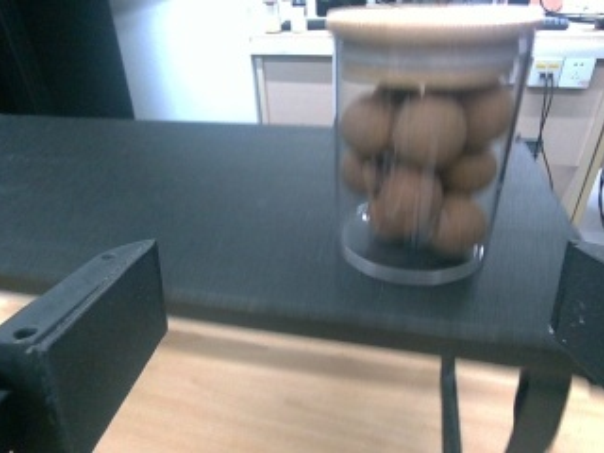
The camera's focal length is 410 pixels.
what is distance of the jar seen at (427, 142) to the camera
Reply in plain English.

Along the camera's viewing axis, the jar seen at (427, 142) is 138 mm out.

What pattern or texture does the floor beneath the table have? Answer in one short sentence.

The floor has a light, wood-like grain.

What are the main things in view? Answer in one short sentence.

A lidded clear jar of round brown items stands on a dark table, with black gripper fingers at the sides, a wood-toned floor below and a cluttered counter behind.

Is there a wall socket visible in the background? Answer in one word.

Yes

